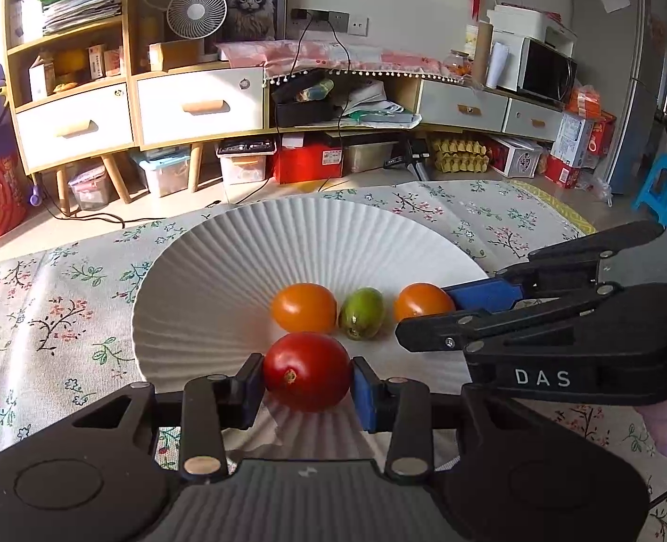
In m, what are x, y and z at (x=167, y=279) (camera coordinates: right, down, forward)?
(-0.092, 0.004, 0.180)

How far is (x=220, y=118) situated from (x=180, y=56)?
222mm

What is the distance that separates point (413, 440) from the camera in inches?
2.78

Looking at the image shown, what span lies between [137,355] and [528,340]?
0.499 feet

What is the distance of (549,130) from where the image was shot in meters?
1.39

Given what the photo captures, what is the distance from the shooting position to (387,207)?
0.34m

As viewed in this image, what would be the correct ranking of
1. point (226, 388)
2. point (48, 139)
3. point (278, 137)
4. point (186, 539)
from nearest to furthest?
point (186, 539), point (226, 388), point (48, 139), point (278, 137)

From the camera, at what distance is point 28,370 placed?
14.9 cm

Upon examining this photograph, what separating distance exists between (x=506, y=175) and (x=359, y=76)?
81.9 centimetres

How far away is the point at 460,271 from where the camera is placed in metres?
0.22

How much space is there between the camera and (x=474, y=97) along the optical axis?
1143mm

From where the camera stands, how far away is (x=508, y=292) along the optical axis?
16.1 centimetres

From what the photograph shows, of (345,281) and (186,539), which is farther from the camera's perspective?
(345,281)

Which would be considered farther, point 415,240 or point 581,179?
point 581,179

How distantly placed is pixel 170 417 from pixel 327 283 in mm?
155

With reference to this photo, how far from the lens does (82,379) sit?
157mm

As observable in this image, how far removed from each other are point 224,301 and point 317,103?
3.029ft

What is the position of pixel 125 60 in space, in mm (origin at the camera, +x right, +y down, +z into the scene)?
(-536, -570, 688)

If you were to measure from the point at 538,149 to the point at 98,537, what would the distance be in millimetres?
1804

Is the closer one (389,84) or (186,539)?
(186,539)

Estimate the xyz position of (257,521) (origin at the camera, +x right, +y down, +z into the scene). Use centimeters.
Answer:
(-1.0, 3.7, 4.1)

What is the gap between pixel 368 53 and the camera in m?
0.98

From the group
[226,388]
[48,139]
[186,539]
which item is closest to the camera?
[186,539]
